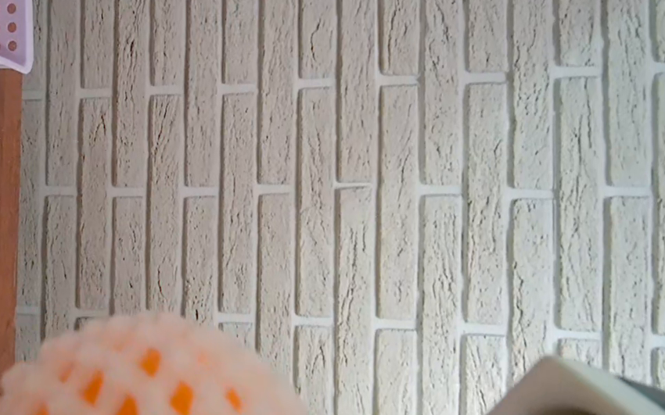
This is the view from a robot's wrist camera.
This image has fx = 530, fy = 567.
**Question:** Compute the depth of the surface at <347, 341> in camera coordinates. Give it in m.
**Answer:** Around 0.635 metres.

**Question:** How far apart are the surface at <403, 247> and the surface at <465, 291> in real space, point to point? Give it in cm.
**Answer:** Around 7.9 centimetres.

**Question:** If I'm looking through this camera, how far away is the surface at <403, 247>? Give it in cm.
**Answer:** Around 64.5 centimetres.

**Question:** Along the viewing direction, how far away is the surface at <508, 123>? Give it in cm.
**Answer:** Around 66.4 centimetres.

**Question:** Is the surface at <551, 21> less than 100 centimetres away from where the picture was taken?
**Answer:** Yes.

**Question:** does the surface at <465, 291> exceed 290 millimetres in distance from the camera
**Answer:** Yes.

